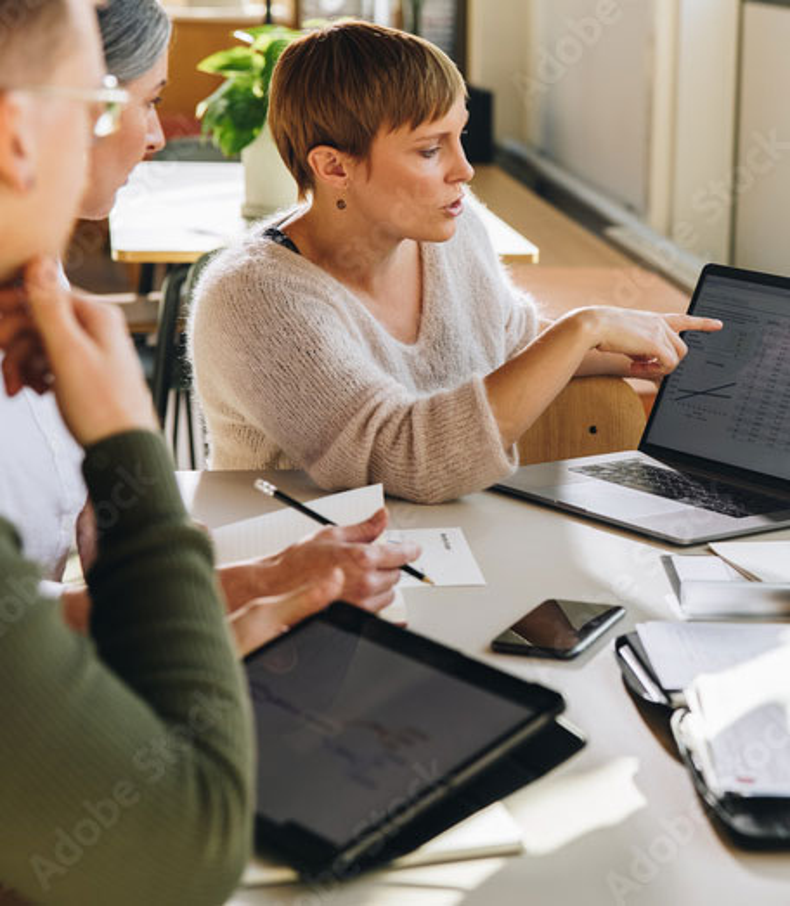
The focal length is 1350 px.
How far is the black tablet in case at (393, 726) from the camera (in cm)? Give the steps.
Edges: (256, 743), (583, 743)
True size across the view ≈ 22.5 cm
Size in the image = 583 - 256 = 327 px
Depth = focal length * true size / size in the image = 1350 * 22.5 / 327 = 92.9 cm
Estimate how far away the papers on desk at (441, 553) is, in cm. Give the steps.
Edges: (386, 532), (484, 584)
True size across the view ≈ 11.6 cm
Size in the image = sqrt((484 - 386)^2 + (584 - 532)^2) = 111 px
Depth = focal length * true size / size in the image = 1350 * 11.6 / 111 = 141.1 cm
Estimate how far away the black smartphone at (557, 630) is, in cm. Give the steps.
Edges: (490, 649), (624, 608)
True size across the view ≈ 12.8 cm
Size in the image = sqrt((624 - 490)^2 + (649 - 608)^2) = 140 px
Depth = focal length * true size / size in the image = 1350 * 12.8 / 140 = 123.4 cm
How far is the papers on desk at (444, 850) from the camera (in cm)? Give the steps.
Edges: (242, 882), (517, 827)
True size across the view ≈ 18.8 cm
Size in the image = sqrt((517 - 242)^2 + (882 - 827)^2) = 280 px
Depth = focal length * true size / size in the image = 1350 * 18.8 / 280 = 90.6 cm
